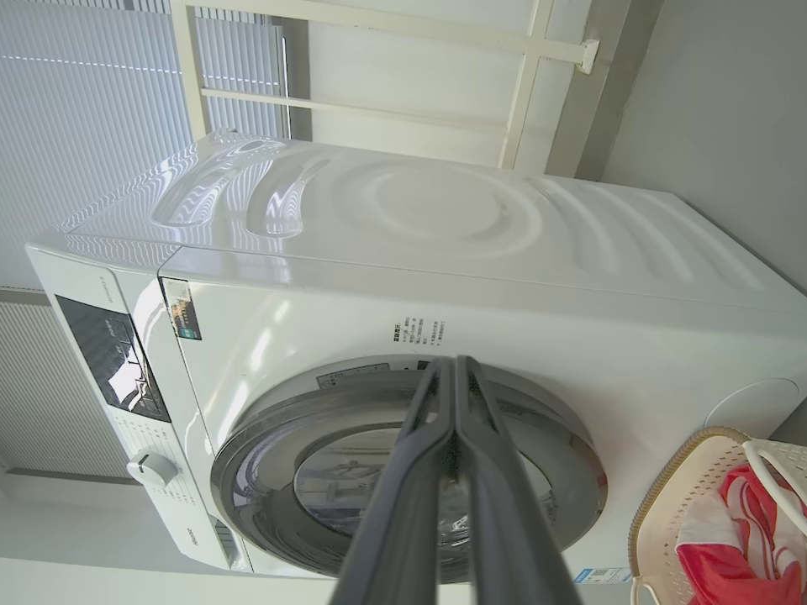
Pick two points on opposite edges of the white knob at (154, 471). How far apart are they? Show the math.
Physical size ≈ 5.3 cm
Edge pixels: (133, 456), (169, 482)
Size in pixels = √((169 − 133)² + (482 − 456)²) = 44 px
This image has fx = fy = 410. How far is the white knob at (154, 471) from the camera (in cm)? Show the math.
Depth = focal length × physical size / size in pixels = 410 × 5.3 / 44 = 49.4 cm
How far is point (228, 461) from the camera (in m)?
0.43
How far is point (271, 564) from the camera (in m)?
0.66
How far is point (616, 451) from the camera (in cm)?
51.2
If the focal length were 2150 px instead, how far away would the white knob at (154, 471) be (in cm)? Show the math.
Depth = focal length × physical size / size in pixels = 2150 × 5.3 / 44 = 259.0 cm
